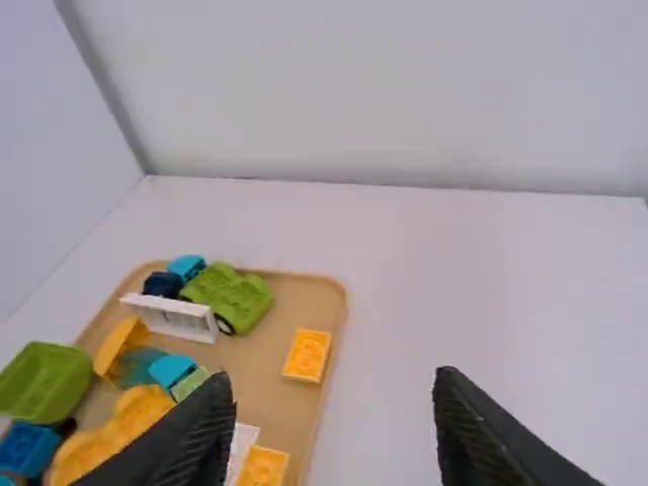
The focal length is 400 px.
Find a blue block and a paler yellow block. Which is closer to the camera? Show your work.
Blue block: at (27, 448), depth ≈ 31.1 cm
Paler yellow block: at (311, 344), depth ≈ 35.8 cm
Comparison: 31.1 < 35.8
Closer: blue block
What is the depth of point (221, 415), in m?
0.085
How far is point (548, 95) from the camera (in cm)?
44.9
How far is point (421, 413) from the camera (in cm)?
32.3
